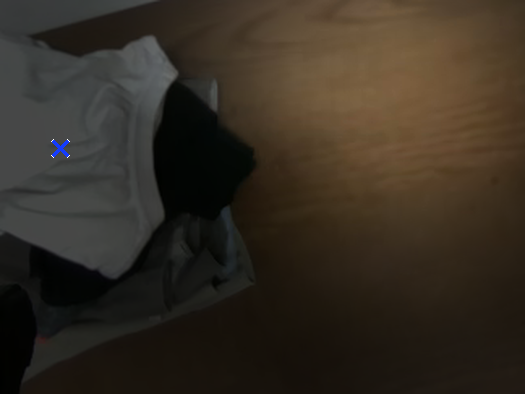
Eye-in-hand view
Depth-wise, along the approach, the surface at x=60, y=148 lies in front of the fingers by 12 inches.
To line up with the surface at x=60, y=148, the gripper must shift left.
